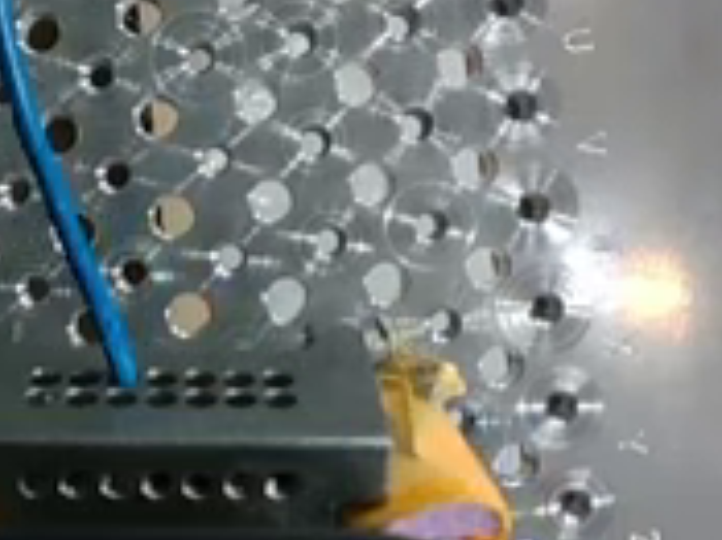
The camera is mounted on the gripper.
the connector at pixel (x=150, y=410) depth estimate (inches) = 4
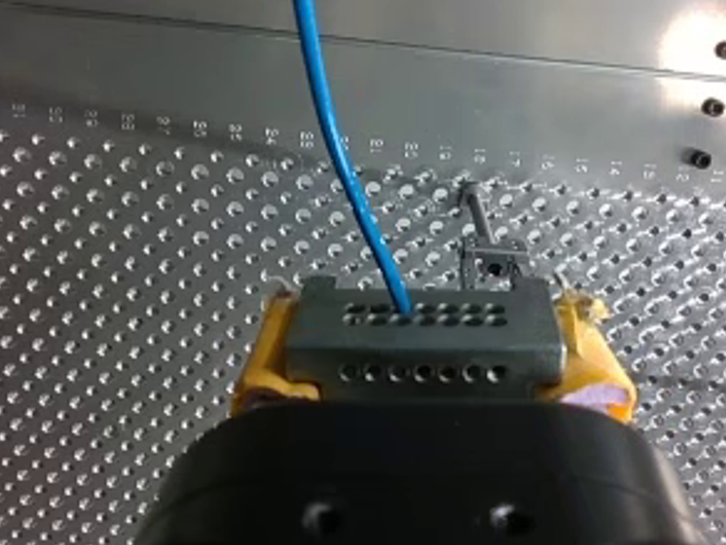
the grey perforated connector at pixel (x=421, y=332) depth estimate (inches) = 5
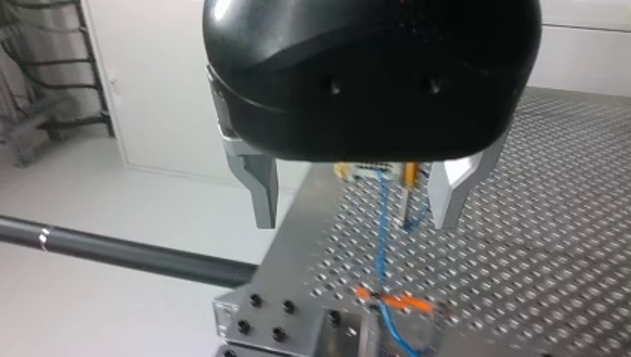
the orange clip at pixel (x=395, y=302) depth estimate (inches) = 16
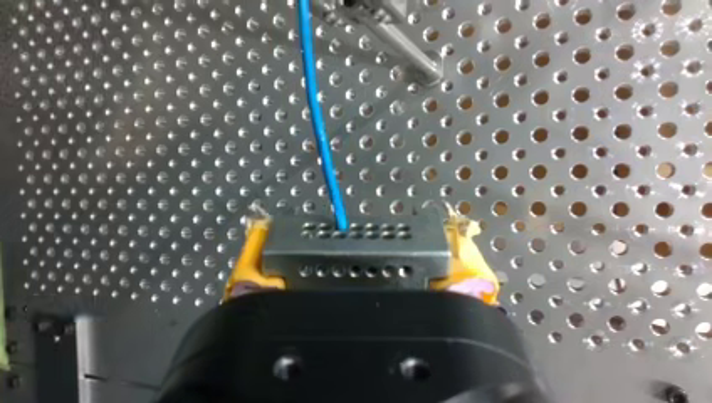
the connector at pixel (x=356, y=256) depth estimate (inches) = 4
